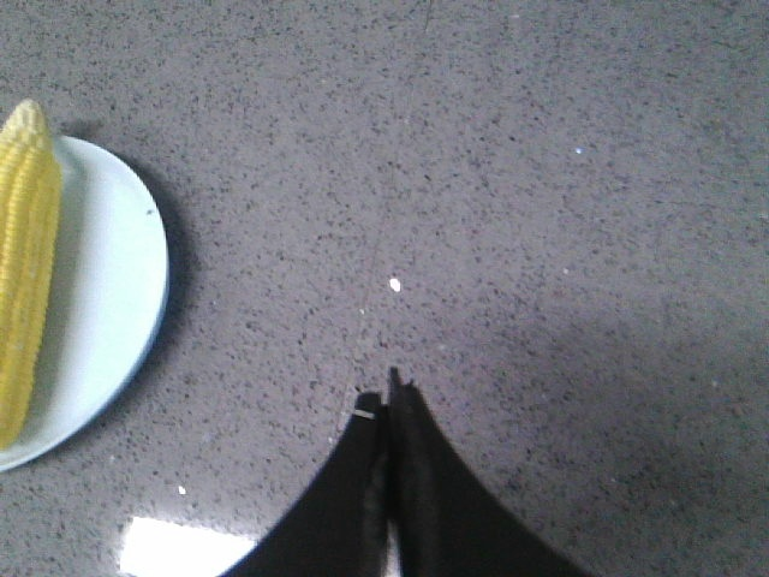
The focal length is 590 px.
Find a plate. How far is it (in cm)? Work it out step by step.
Location: (111, 265)
Opposite edges: (73, 433), (120, 160)
Apparent size = √((120 − 73)² + (433 − 160)²) = 277 px
Physical size ≈ 14.1 cm
Depth = focal length × physical size / apparent size = 590 × 14.1 / 277 = 30.0 cm
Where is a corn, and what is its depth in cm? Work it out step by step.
Location: (30, 173)
Opposite edges: (30, 100), (30, 396)
Apparent size = 396 − 100 = 296 px
Physical size ≈ 15.5 cm
Depth = focal length × physical size / apparent size = 590 × 15.5 / 296 = 30.9 cm
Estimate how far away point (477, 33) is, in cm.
34.5
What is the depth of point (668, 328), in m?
0.277
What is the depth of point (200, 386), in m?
0.294
